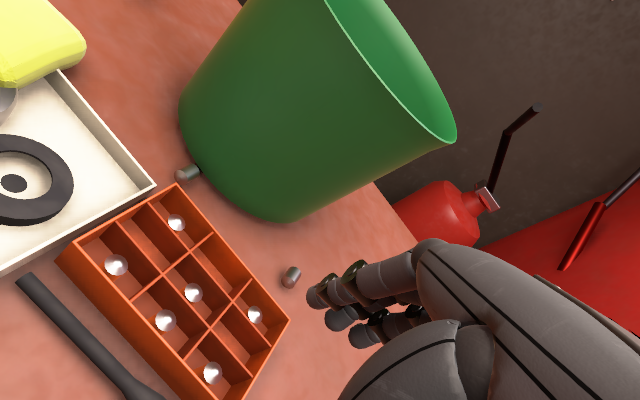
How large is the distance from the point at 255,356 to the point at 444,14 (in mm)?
2214

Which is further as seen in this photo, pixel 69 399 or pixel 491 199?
pixel 491 199

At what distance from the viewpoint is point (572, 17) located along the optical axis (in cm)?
195.4

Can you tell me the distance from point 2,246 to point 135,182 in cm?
15.0

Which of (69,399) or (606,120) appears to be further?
(606,120)

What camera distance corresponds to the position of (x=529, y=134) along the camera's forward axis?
2242 mm

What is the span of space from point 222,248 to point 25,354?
20.9cm

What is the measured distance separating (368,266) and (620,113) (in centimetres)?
252.8

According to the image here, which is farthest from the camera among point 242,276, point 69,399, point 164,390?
point 242,276

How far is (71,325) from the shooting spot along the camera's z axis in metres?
0.331

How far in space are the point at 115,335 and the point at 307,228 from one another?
0.368m

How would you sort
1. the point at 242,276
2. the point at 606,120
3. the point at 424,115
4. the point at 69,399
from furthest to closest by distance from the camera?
the point at 606,120 → the point at 424,115 → the point at 242,276 → the point at 69,399

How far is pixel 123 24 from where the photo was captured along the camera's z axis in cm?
58.5

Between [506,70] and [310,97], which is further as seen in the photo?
[506,70]

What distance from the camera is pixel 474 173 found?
2440 mm

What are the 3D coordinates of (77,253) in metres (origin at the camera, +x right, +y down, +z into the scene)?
(-0.214, 0.047, 0.340)

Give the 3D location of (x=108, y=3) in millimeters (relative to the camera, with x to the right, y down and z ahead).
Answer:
(-320, -297, 583)

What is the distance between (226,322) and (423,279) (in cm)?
39.5

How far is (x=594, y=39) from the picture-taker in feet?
6.432

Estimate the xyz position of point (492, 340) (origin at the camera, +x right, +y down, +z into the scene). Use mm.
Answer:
(33, 27, 73)

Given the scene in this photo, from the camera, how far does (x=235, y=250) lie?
532 mm

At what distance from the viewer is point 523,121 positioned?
151.7 cm

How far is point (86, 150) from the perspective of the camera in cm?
43.4
